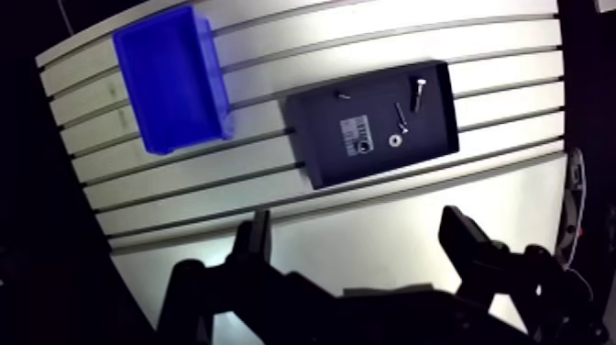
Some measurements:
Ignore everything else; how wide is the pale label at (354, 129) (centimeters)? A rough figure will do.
4 centimeters
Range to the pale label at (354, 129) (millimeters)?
456 millimeters
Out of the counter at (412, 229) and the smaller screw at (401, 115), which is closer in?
the smaller screw
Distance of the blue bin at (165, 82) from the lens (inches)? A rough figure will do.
17 inches
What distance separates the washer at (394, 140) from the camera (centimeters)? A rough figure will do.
46 centimeters
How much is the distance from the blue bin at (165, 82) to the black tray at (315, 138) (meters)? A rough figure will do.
0.21 meters
